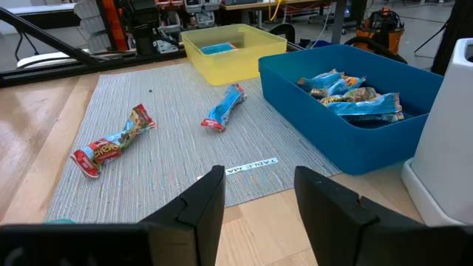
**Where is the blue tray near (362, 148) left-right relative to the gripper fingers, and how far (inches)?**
4in to the right, roughly.

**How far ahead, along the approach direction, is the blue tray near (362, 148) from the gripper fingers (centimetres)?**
Roughly 12cm ahead of the tips.

